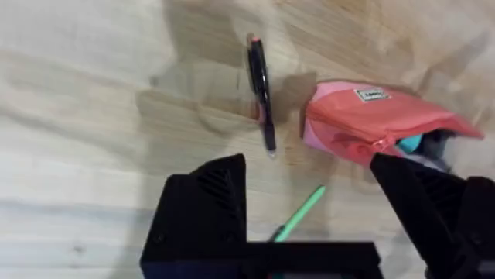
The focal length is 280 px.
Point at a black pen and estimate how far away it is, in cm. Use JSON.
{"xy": [260, 94], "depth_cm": 30.2}
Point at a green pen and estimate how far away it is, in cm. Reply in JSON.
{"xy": [298, 215], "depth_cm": 41.1}
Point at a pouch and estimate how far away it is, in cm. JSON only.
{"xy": [371, 122], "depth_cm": 27.4}
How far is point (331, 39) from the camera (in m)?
0.309
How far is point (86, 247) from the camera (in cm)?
31.6
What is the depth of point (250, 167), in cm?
34.8
